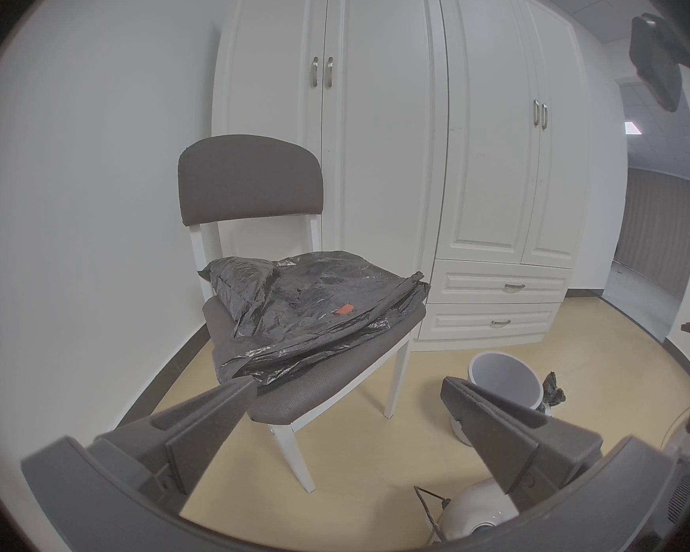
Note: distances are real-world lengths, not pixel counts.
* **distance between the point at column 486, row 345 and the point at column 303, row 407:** 39.0 inches
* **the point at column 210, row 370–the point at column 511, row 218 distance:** 52.8 inches
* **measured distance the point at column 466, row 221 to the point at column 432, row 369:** 23.5 inches
